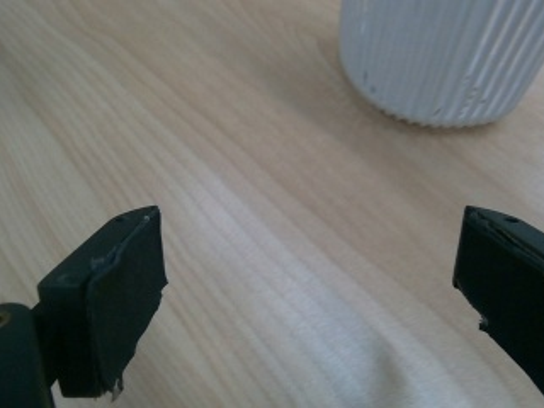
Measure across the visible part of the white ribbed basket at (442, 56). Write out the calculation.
Physical span ≈ 9.7 cm
Opposite edges: (342, 63), (541, 63)
Apparent span = 541 - 342 = 199 px
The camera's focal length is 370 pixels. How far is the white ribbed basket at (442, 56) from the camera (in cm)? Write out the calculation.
Distance from the camera = focal length × physical span / apparent span = 370 × 9.7 / 199 = 18.0 cm
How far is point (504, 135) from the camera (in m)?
0.20
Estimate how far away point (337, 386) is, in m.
0.13
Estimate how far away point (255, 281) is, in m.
0.16
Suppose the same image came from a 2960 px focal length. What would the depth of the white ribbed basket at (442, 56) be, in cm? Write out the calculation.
Distance from the camera = focal length × physical span / apparent span = 2960 × 9.7 / 199 = 144.3 cm
